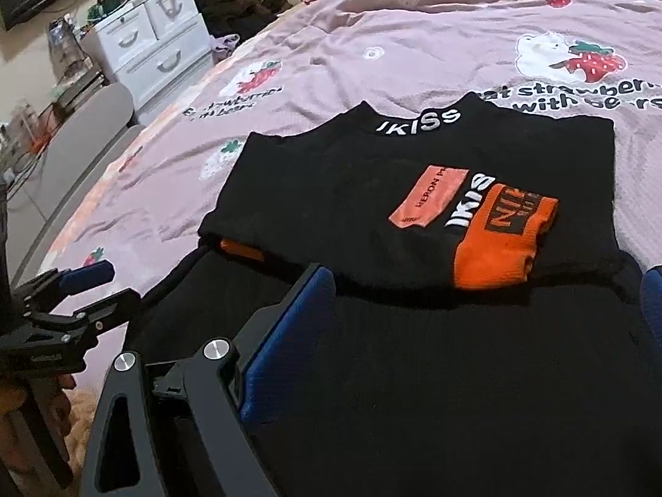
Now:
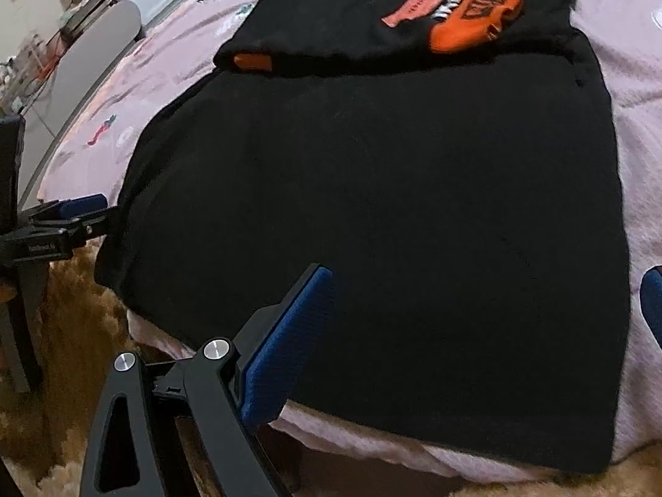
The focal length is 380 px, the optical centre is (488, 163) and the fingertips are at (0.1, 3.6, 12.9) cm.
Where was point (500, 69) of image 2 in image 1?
[540, 313]
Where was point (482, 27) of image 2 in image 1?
[516, 256]
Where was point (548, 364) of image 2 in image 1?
out of view
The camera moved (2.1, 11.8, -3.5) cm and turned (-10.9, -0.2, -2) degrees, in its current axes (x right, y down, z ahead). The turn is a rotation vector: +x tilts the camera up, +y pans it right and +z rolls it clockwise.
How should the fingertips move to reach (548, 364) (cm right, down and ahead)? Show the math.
Match in image 1: out of view, so can't triangulate
Depth ≈ 13.4 cm
Right of the camera ≈ 2.4 cm
Down from the camera ≈ 7.9 cm
Offset = (right, down, depth) − fingertips = (2.4, 7.9, 13.4) − (0.1, 3.6, 12.9) = (2.3, 4.3, 0.5) cm
Would closing now pinch that exact spot? no
